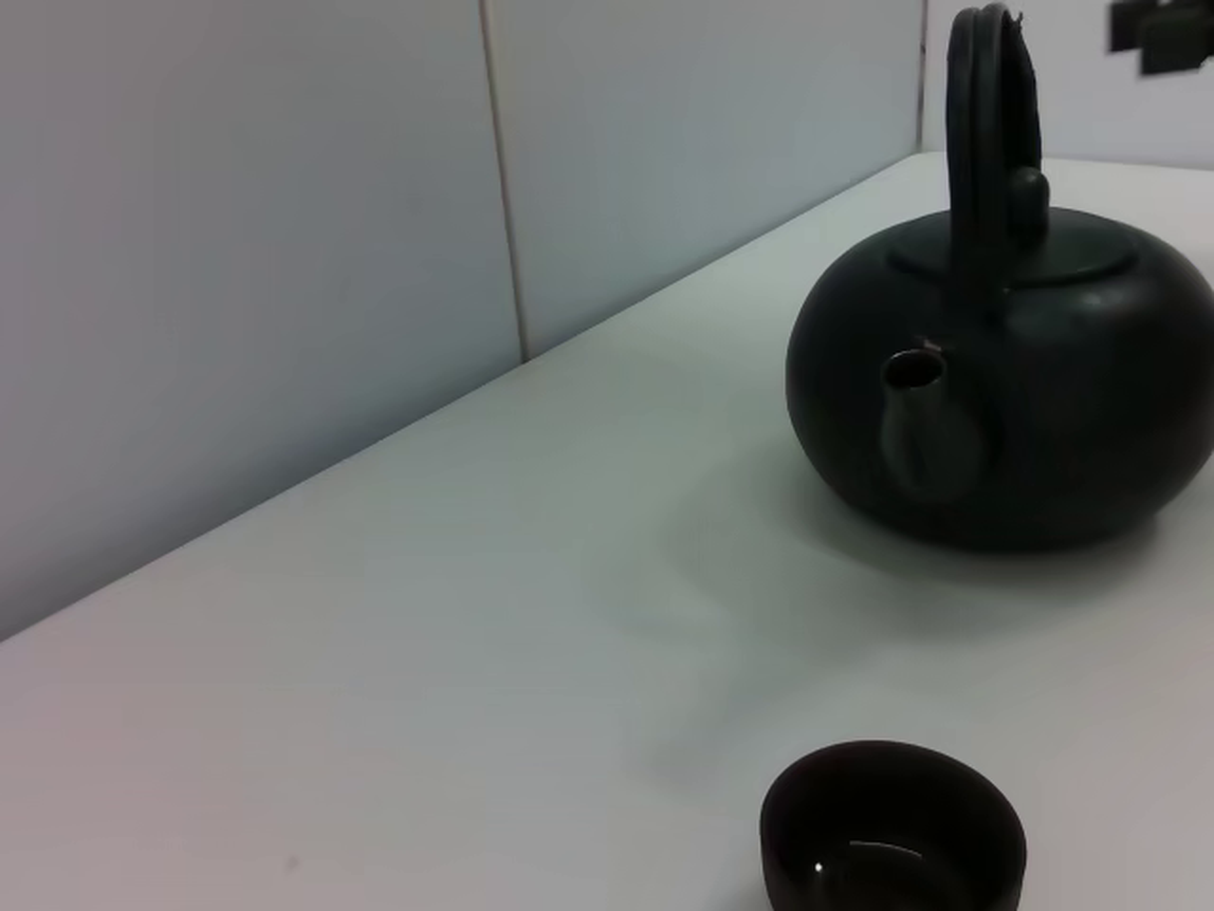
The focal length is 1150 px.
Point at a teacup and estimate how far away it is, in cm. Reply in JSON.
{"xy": [892, 828], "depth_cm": 25.8}
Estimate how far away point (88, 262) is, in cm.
37.8
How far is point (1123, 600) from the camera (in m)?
0.33
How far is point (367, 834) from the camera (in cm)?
28.2
